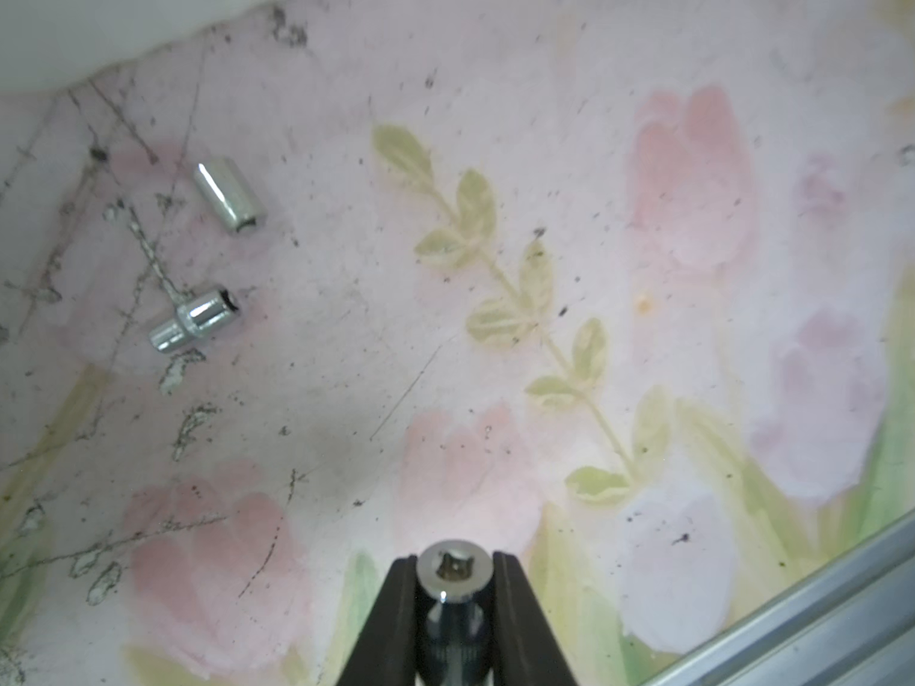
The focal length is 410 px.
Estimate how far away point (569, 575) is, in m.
0.159
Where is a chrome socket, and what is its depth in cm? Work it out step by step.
Location: (210, 311)
Endpoints: (151, 342), (232, 300)
Size in pixels = √((232 - 151)² + (342 - 300)²) = 91 px
Real size ≈ 2.8 cm
Distance = focal length · real size / size in pixels = 410 · 2.8 / 91 = 12.6 cm
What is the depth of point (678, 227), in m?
0.155
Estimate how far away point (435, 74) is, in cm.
13.9
